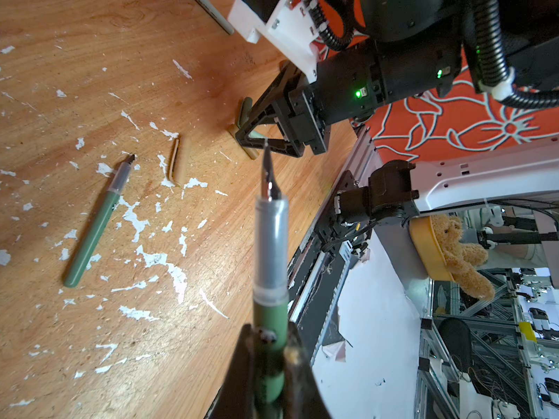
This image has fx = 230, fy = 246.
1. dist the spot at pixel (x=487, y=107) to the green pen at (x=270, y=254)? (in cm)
71.1 cm
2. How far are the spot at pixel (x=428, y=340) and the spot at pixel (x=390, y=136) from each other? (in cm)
56.0 cm
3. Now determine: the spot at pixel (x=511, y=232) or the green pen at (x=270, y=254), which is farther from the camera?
The spot at pixel (x=511, y=232)
